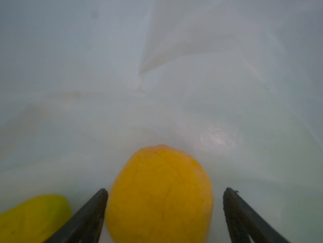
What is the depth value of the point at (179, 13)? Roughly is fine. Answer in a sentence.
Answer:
Looking through the camera, the point at (179, 13) is about 10 inches away.
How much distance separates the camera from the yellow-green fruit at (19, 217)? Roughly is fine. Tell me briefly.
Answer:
The yellow-green fruit at (19, 217) sits 4 inches from the camera.
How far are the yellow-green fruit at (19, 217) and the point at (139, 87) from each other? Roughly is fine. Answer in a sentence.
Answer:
The 3D distance between the yellow-green fruit at (19, 217) and the point at (139, 87) comes to 6 inches.
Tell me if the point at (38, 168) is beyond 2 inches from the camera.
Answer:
Yep.
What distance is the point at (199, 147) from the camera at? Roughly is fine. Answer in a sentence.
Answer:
The point at (199, 147) lies at roughly 6 inches from the camera.
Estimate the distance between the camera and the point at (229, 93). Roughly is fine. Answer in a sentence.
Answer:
In this image, the depth of the point at (229, 93) is roughly 7 inches.
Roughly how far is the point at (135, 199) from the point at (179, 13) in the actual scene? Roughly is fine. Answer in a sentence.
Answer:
Measured in 3D, the distance from the point at (135, 199) to the point at (179, 13) is 12 inches.
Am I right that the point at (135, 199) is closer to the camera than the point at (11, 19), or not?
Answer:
Yep.
